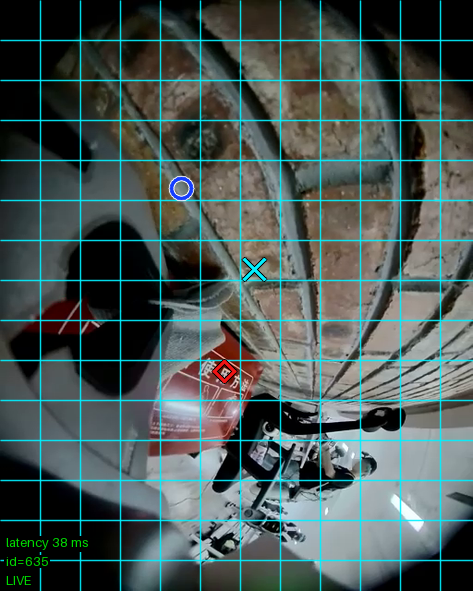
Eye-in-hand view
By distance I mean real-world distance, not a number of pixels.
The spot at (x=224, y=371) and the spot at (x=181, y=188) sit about 0.208m from each other.
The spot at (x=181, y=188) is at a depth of 0.076m.
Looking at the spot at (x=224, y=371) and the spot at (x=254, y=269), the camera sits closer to the spot at (x=254, y=269).
